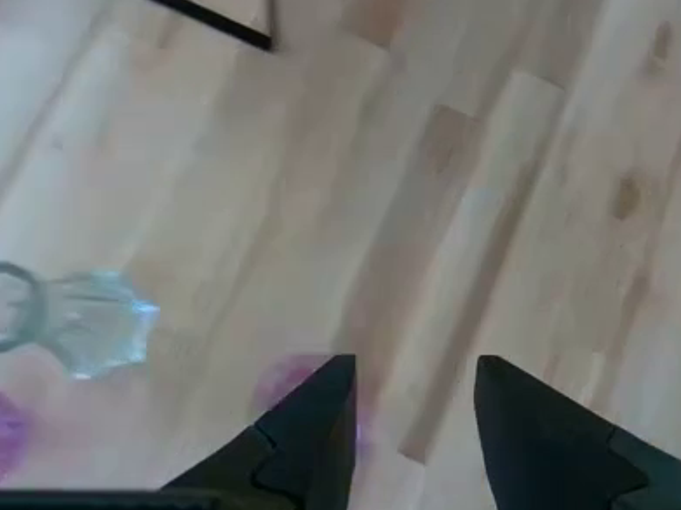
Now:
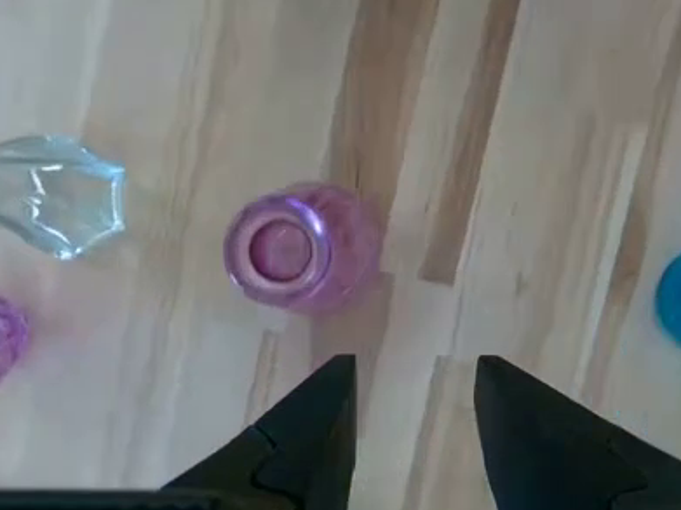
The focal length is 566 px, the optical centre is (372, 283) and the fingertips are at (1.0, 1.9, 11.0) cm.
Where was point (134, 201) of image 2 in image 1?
[158, 338]
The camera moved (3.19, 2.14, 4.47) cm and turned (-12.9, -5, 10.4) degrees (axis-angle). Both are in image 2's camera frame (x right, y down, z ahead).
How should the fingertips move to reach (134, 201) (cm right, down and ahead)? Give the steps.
Match in image 1: (158, 338)
Lens distortion: small
Corrected for the turn = (158, 338) rotated by (12.9, 5, -10.4) degrees = (215, 243)
Parallax in x = 215 - 134 = 81 px
Pixels from centre = 215 - 372 = -157 px
Depth = (focal length × move right - pixels from centre × move ahead) / parallax = (566 × 3.19 - (-157) × 4.47) / 81 = (1805.54 - (-701.79)) / 81 = 2507.33 / 81 = 31.0 cm
Right of the camera = (x - centre x) × depth / focal length = (134 - 372) × 31.0 / 566 = -13.0 cm
Down from the camera = (y - centre y) × depth / focal length = (201 - 283) × 31.0 / 566 = -4.5 cm
From the fingertips = (right, down, depth) - fingertips = (-13.0, -4.5, 31.0) - (1.0, 1.9, 11.0) = (-14.0, -6.4, 20.0) cm
Between the fingers? no
